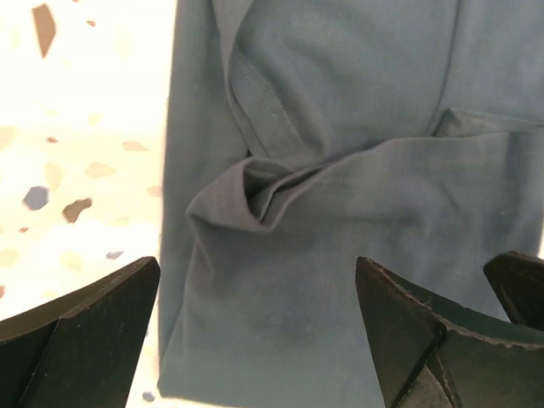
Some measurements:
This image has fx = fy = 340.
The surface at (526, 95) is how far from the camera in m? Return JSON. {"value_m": 0.229}
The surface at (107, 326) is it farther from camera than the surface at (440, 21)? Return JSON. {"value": false}
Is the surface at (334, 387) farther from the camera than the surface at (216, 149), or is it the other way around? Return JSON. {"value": "surface at (334, 387)"}
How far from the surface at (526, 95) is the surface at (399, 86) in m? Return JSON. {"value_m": 0.094}
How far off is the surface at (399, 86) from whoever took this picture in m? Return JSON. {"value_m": 0.214}
